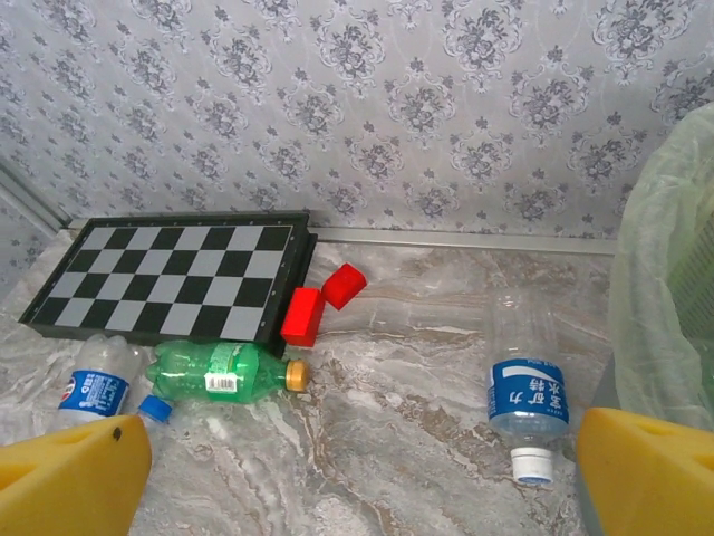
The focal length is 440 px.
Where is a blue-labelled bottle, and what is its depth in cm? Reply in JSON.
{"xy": [527, 382], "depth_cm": 34.9}
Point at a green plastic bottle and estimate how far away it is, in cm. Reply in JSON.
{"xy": [239, 373], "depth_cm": 42.4}
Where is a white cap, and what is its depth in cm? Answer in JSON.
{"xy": [531, 462], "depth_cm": 33.1}
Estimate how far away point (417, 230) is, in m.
0.569
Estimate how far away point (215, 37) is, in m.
0.418
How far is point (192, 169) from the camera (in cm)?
58.3
